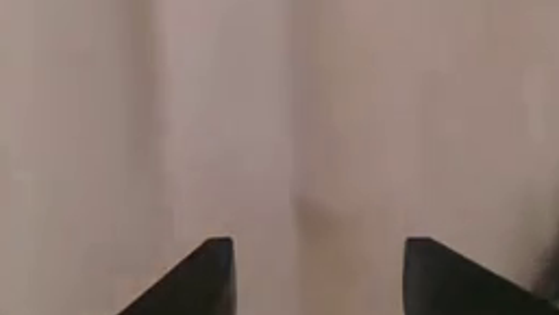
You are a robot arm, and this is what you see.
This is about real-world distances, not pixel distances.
direct distance the spot at pixel column 470, row 190–the spot at pixel column 192, row 33	12.2 centimetres
direct distance the spot at pixel column 340, row 150–the spot at pixel column 75, row 294	11.1 centimetres
direct distance the spot at pixel column 414, row 179–the spot at pixel column 46, row 29	15.0 centimetres
